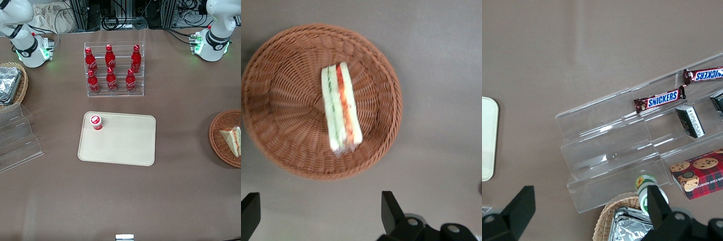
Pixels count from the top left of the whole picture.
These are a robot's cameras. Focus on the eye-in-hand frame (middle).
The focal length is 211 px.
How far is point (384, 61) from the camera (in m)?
0.34
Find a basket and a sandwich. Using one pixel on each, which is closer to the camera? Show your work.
Basket: pixel (284, 105), depth ≈ 41.6 cm
Sandwich: pixel (340, 107), depth ≈ 33.2 cm
Depths: 33.2 < 41.6
Answer: sandwich
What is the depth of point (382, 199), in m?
0.14
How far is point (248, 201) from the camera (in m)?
0.13
